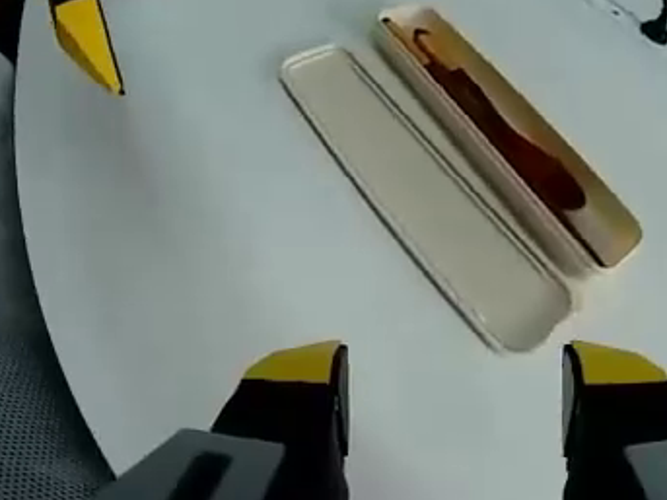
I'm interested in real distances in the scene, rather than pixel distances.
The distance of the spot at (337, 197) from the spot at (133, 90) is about 184 mm.
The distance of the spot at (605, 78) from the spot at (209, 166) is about 325 mm.
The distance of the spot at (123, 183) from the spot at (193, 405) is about 138 mm.
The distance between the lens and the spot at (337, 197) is 231 mm.
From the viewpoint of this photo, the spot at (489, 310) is 200 mm away.
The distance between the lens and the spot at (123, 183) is 237 mm.
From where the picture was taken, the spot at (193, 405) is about 185 mm away.
